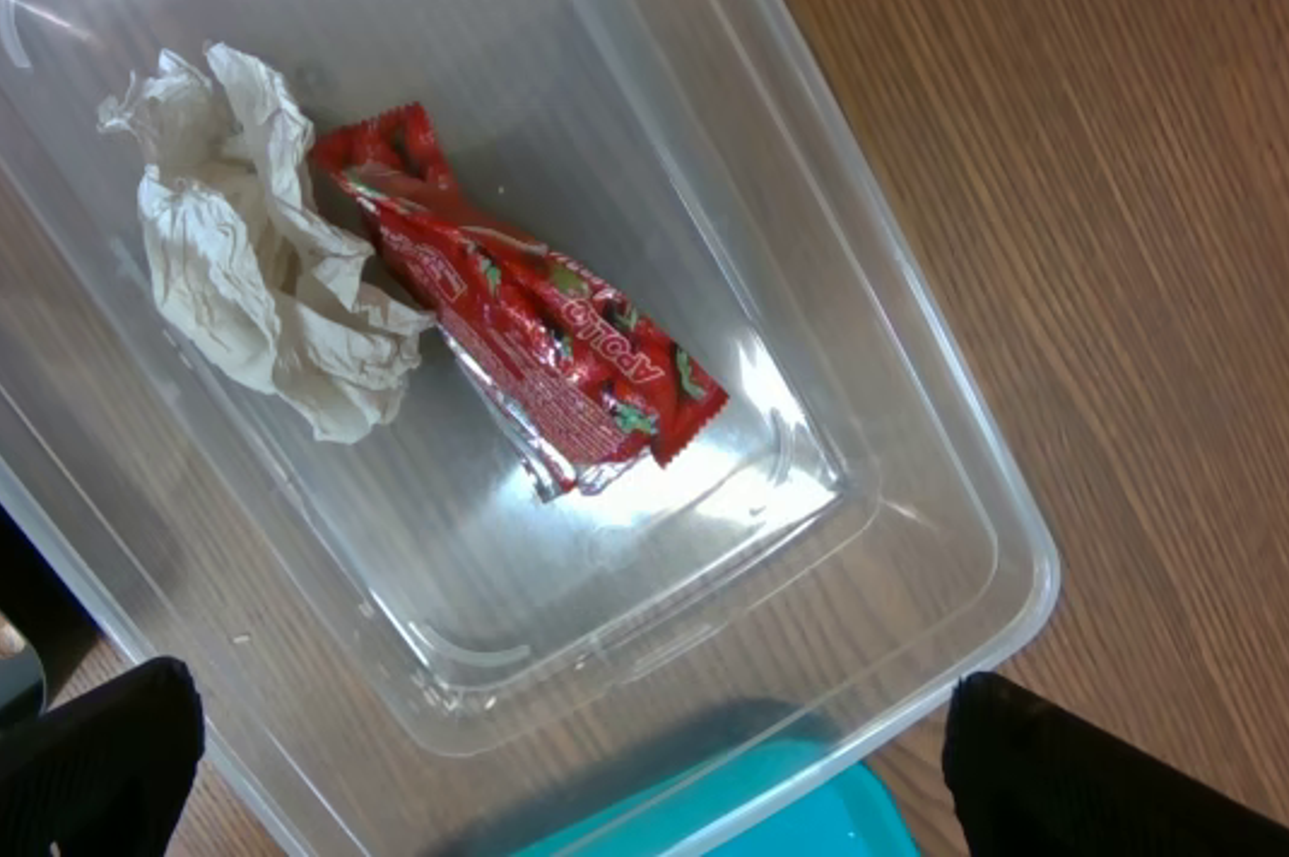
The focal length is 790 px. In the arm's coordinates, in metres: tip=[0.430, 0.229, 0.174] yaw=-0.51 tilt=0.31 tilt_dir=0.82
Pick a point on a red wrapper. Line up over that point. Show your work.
Red wrapper: pixel (603, 398)
Going straight down, the gripper lands at: (537, 457)
Gap right in the image ≈ 0.019 m
Gap up in the image ≈ 0.021 m
Image right, in the arm's axes = (cos(yaw), sin(yaw)) = (cos(-0.51), sin(-0.51)) = (0.873, -0.488)
Image up, in the arm's axes = (-sin(yaw), cos(yaw)) = (0.488, 0.873)
Move = gap right × image right + gap up × image up = 0.019 × (0.873, -0.488) + 0.021 × (0.488, 0.873) = (0.027, 0.009) m
Target = tip + move = (0.430, 0.229) + (0.027, 0.009) = (0.457, 0.238) m
Length of the move = √(0.027² + 0.009²) = 0.028 m
Lined up before moving (within 0.02 m)? 0.028 ≥ 0.02, so no
